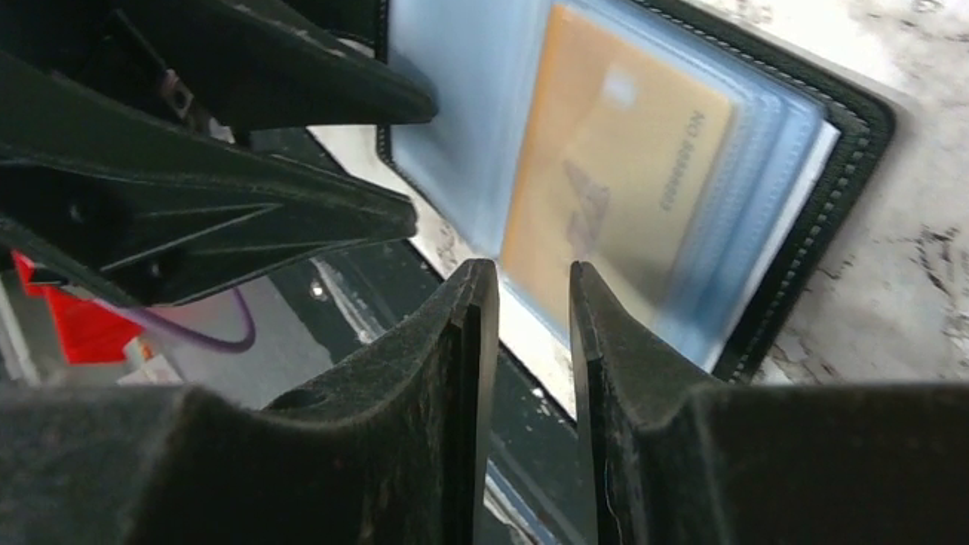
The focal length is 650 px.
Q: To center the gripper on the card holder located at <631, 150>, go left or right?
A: Right
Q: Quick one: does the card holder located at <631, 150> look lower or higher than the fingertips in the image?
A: Higher
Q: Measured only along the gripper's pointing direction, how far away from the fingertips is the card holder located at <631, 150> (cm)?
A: Approximately 2.2 centimeters
